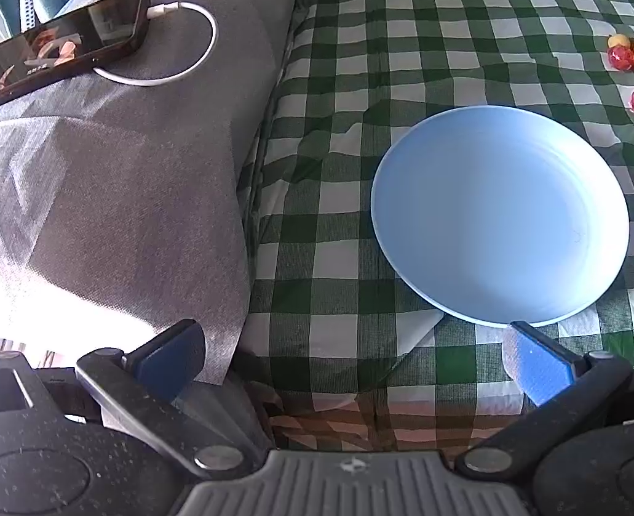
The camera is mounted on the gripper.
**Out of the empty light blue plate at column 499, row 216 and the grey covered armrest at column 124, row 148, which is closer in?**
the grey covered armrest

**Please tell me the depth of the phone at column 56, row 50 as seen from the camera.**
approximately 25.9 centimetres

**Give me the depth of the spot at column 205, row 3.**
approximately 31.3 centimetres

